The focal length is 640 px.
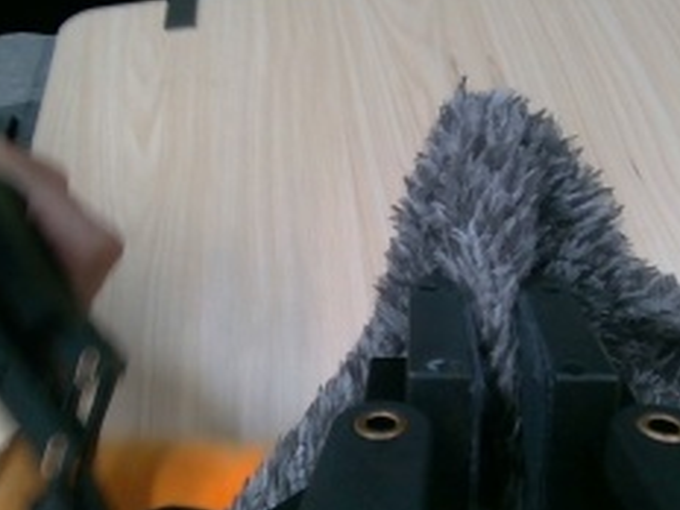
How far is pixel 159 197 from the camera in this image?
1.219 feet

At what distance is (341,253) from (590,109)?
17.5 centimetres

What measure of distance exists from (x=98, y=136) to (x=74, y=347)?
0.876ft

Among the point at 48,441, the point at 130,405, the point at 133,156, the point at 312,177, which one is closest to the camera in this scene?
the point at 48,441

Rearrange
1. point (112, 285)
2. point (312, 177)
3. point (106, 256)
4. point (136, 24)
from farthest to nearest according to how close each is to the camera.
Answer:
1. point (136, 24)
2. point (312, 177)
3. point (112, 285)
4. point (106, 256)

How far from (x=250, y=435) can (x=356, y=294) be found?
8.2cm

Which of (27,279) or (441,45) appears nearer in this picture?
(27,279)

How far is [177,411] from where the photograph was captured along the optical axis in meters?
0.293

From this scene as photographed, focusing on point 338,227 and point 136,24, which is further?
point 136,24

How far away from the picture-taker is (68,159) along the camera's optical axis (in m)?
0.399

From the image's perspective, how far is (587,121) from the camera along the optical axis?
0.362 m

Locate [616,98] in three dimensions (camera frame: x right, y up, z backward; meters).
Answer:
(0.167, 0.095, -0.369)

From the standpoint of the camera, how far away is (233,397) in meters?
0.294

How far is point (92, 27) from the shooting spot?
474 mm

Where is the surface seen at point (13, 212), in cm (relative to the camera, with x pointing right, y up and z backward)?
(-8.3, 1.1, -17.6)

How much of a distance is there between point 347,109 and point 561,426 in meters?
0.342

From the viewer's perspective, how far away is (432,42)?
0.420 metres

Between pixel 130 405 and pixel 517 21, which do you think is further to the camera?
pixel 517 21

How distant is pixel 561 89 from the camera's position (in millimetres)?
379

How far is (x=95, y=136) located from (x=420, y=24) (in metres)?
0.219

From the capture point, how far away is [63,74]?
0.447 metres

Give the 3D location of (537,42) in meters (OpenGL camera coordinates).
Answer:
(0.130, 0.139, -0.407)

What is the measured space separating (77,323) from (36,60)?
1.643 meters
